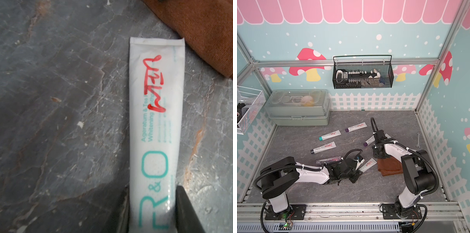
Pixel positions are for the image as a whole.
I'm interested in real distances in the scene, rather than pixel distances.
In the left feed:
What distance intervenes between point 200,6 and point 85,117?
0.132 meters

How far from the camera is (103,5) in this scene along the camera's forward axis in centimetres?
14.1

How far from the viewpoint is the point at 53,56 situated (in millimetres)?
127

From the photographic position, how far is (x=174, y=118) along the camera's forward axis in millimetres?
94

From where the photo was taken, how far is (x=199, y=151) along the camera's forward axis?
0.102 m

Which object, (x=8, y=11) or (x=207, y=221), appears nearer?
(x=207, y=221)

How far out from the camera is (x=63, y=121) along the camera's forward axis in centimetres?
11.3

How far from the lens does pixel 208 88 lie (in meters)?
0.116

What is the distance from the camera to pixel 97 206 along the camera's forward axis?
0.097 metres

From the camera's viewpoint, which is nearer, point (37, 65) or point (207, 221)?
point (207, 221)

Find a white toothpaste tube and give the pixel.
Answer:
[155,125]

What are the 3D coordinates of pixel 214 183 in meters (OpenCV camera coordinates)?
(0.075, 0.048, 0.096)

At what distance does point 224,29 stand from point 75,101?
134mm

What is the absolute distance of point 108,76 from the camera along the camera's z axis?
0.121m

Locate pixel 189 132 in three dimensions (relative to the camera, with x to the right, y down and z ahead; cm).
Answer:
(5.9, 1.2, 10.7)

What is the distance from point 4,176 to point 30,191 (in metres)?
0.018

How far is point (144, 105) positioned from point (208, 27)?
90mm

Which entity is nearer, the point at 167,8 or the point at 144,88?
the point at 144,88
